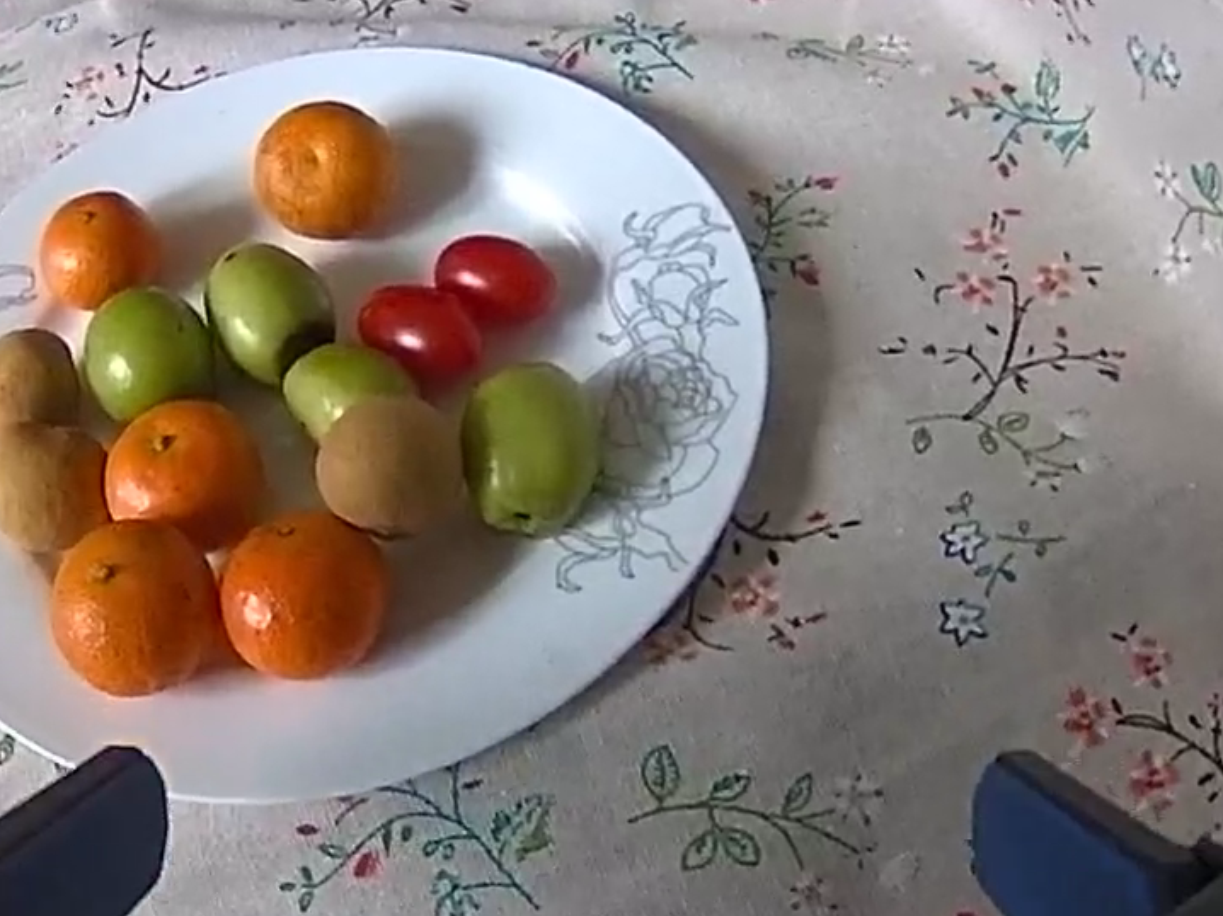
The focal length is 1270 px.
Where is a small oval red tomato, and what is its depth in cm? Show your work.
Position in the image: (503, 283)
Opposite edges: (435, 280), (554, 280)
Size in the image = 554 - 435 = 119 px
True size ≈ 2.6 cm
Distance = focal length * true size / size in the image = 1270 * 2.6 / 119 = 27.7 cm
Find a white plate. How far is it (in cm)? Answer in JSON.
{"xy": [503, 629], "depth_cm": 23.7}
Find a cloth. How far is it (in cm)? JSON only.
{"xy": [1194, 445], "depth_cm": 25.2}
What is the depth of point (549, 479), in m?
0.24
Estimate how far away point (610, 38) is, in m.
0.33
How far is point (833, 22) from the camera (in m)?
0.34
